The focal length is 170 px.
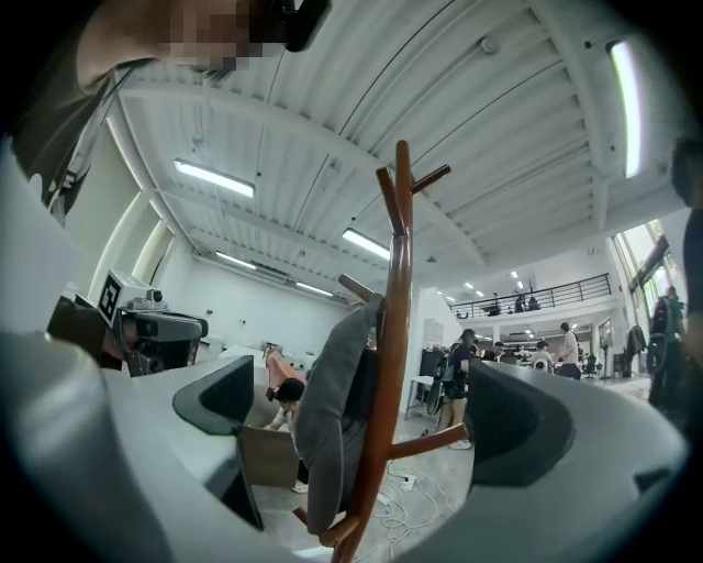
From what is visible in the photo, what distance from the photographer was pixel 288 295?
16.917 feet

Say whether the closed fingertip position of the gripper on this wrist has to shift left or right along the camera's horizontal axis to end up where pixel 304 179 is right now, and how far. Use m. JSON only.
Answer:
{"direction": "left", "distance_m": 0.575}

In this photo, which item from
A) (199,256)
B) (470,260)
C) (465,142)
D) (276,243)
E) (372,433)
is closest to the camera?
(372,433)

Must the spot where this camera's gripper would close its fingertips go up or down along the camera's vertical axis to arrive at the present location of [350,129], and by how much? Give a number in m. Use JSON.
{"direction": "up", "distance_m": 1.383}

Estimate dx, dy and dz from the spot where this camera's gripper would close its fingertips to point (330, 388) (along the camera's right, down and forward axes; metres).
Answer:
(-0.016, 0.055, 0.041)

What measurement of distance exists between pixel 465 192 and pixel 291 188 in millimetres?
2097

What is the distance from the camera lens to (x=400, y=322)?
0.621ft

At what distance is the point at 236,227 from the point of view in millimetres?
3020

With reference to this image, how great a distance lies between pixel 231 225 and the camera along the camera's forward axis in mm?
3004

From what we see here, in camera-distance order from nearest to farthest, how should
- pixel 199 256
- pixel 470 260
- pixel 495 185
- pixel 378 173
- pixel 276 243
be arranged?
pixel 378 173
pixel 495 185
pixel 470 260
pixel 276 243
pixel 199 256

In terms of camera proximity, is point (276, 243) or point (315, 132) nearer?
point (315, 132)

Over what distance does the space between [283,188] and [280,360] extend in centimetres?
227.1

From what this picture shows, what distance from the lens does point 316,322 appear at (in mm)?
5432

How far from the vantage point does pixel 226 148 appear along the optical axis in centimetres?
137.4

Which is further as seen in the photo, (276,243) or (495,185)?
(276,243)

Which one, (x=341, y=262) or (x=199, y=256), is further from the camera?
(x=199, y=256)

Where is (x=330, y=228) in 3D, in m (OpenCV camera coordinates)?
(-0.375, -0.849, 2.637)

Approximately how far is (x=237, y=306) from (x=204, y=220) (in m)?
2.687

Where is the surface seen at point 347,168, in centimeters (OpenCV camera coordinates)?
(-5.7, -118.3, 157.6)

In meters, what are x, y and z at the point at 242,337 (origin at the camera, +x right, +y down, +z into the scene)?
(-3.415, 1.759, 4.431)

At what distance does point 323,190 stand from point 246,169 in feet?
3.467

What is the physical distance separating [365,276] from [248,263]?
131.54 inches

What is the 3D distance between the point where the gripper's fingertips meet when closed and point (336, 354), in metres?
0.066

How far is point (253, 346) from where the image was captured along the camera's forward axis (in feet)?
14.840

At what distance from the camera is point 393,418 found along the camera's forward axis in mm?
148

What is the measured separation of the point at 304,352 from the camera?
5.113 m

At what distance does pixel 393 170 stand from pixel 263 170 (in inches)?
61.28
